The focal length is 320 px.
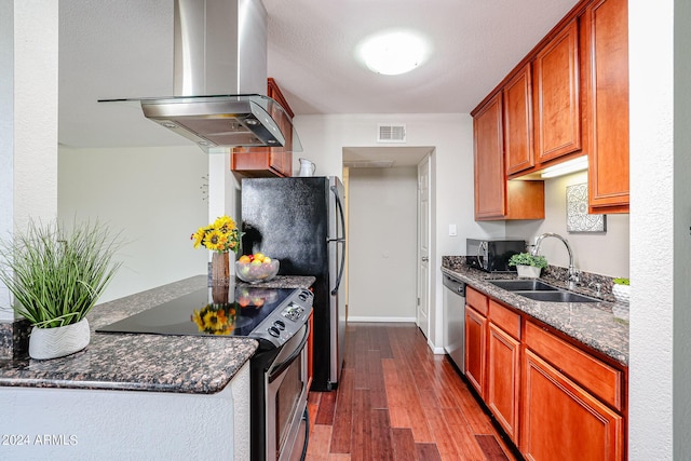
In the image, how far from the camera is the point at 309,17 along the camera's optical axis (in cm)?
172

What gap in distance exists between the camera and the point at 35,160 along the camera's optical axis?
85 centimetres

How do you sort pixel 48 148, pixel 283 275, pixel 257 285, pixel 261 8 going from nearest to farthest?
pixel 48 148 → pixel 261 8 → pixel 257 285 → pixel 283 275

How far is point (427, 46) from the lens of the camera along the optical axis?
198cm

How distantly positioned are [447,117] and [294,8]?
6.55 ft

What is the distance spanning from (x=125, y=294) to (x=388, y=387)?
389 cm

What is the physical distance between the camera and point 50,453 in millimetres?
727

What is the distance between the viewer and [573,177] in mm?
2197

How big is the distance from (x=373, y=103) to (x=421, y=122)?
1.98 feet

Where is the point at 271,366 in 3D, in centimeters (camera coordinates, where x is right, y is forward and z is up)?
(-23, 101, -43)

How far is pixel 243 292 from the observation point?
67.9 inches

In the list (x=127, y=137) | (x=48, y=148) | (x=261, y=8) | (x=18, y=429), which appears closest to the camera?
(x=18, y=429)

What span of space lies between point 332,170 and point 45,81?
242 cm

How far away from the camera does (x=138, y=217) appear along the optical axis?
4316 mm

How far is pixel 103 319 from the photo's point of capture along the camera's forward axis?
122cm

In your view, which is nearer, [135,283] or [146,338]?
[146,338]

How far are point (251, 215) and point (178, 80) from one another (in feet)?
3.77

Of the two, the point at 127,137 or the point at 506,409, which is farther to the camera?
the point at 127,137

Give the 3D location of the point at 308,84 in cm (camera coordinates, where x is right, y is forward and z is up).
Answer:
(-29, 253, 115)

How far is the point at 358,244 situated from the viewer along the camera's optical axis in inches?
169

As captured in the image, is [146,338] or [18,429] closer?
[18,429]

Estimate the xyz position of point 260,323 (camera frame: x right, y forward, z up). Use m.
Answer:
(-0.30, 1.13, -0.33)

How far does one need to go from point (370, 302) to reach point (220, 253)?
8.77ft
